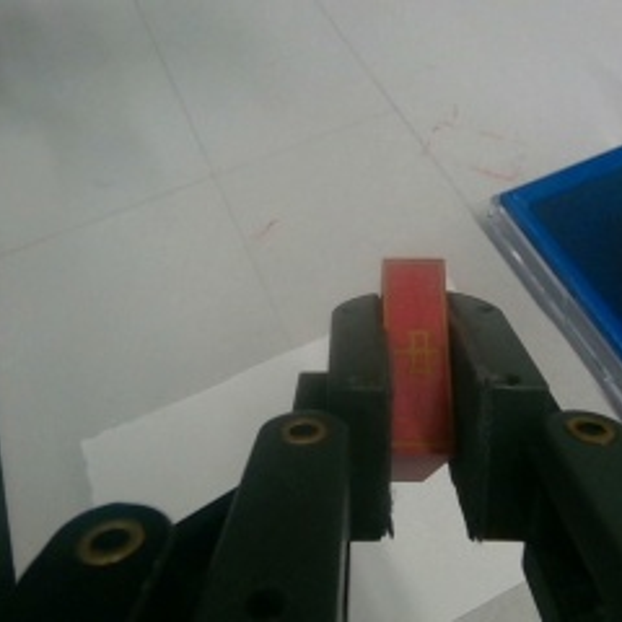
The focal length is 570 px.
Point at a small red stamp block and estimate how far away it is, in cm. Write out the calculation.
Position in the image: (415, 364)
Edge pixels: (412, 261), (426, 478)
Span in the image = sqrt((426 - 412)**2 + (478 - 261)**2) = 217 px
Actual span ~ 3.8 cm
Depth = focal length * actual span / span in the image = 570 * 3.8 / 217 = 10.0 cm
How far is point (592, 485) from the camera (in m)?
0.060
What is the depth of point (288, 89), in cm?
28.1
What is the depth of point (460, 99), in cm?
27.0
